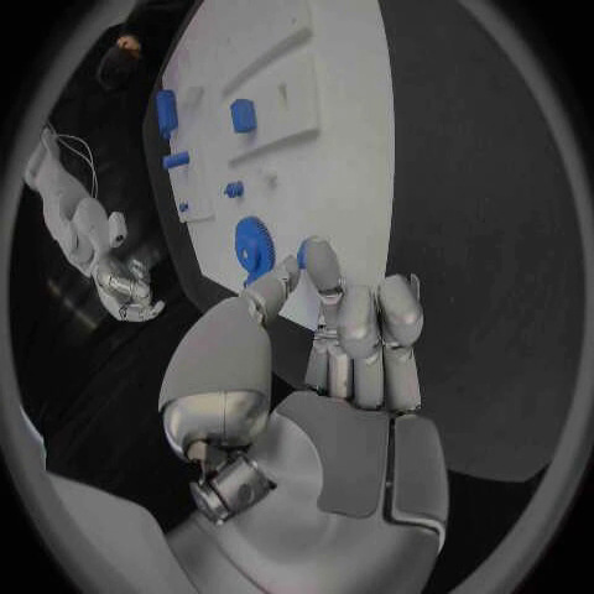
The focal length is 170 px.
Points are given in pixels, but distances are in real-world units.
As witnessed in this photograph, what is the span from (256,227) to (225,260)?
12.4 centimetres

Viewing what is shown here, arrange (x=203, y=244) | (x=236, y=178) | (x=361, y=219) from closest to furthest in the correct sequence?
(x=361, y=219)
(x=236, y=178)
(x=203, y=244)

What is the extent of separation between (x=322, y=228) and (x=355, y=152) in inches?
2.25

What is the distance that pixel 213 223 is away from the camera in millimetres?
238

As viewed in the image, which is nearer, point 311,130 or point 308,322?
point 311,130

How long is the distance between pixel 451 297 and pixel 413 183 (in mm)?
75

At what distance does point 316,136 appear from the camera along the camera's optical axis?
0.105 metres

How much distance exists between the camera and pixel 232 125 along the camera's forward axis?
0.423ft

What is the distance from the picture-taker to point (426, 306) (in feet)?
0.386

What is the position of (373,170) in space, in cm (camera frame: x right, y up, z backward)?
(5.0, 7.0, -9.7)

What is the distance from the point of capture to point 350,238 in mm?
130

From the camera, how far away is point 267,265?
0.604 feet

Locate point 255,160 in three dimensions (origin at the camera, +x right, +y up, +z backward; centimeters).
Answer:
(-4.3, 10.9, -14.2)

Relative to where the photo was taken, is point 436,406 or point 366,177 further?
point 436,406

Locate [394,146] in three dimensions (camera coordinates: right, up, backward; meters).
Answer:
(0.061, 0.078, -0.082)

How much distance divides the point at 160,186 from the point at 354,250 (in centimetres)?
56.0

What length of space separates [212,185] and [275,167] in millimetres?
120

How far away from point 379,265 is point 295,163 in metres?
0.096

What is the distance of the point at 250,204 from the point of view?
0.568 feet

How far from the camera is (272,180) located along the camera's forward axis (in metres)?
0.138

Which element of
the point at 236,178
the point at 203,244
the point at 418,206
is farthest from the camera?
the point at 203,244

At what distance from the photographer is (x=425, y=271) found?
0.107m
